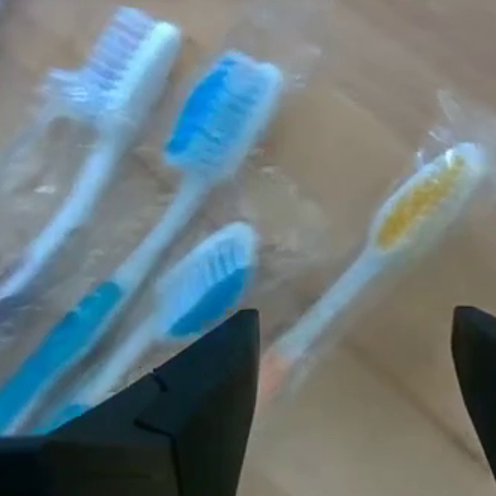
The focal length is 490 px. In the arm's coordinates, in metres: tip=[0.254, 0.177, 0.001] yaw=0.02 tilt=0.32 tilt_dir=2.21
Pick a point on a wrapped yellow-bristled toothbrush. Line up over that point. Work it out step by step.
Wrapped yellow-bristled toothbrush: at (370, 262)
Where the gripper would land: (371, 316)
Gap right in the image ~ -0.001 m
Gap up in the image ~ 0.014 m
Image right, in the arm's axes = (cos(yaw), sin(yaw)) = (cos(0.02), sin(0.02)) = (1.000, 0.020)
Image up, in the arm's axes = (-sin(yaw), cos(yaw)) = (-0.020, 1.000)
Move = gap right * image right + gap up * image up = -0.001 * (1.000, 0.020) + 0.014 * (-0.020, 1.000) = (-0.001, 0.014) m
Target = tip + move = (0.254, 0.177) + (-0.001, 0.014) = (0.253, 0.191) m
Distance to move = sqrt((-0.001)**2 + 0.014**2) = 0.014 m
Lined up to begin with (within 0.02 m)? 0.014 < 0.02, so yes
